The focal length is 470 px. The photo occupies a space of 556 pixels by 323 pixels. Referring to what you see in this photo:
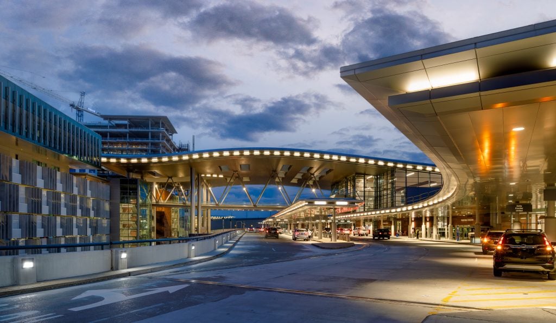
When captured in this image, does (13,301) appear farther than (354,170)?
No

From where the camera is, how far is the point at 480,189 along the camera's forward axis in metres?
40.0

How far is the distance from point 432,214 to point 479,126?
59.3 meters

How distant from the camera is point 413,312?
9.91 m

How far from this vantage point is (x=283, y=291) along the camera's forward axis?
12.9 metres

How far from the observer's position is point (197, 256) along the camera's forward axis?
25688 millimetres

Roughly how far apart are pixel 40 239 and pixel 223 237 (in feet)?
51.5

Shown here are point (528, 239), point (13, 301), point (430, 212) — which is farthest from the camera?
point (430, 212)

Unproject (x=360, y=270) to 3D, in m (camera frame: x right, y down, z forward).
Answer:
(3.36, 4.47, 19.20)

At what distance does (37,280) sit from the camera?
547 inches

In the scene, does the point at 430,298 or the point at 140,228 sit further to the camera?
the point at 140,228

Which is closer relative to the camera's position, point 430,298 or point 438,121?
point 430,298

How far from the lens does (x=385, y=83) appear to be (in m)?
13.8

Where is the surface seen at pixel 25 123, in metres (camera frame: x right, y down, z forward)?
(-20.42, -3.09, 38.00)

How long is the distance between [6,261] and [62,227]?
3470cm

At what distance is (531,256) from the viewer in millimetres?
16703

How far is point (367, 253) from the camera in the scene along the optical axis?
1254 inches

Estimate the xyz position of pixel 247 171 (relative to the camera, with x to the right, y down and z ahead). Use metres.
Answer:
(-5.09, 1.70, 79.44)

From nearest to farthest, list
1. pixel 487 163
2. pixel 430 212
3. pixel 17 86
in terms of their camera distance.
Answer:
pixel 487 163
pixel 17 86
pixel 430 212

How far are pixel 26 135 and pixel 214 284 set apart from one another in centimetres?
3079

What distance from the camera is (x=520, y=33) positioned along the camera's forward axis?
10602 mm

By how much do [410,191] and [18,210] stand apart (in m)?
53.8

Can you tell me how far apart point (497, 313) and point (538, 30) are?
6.19m
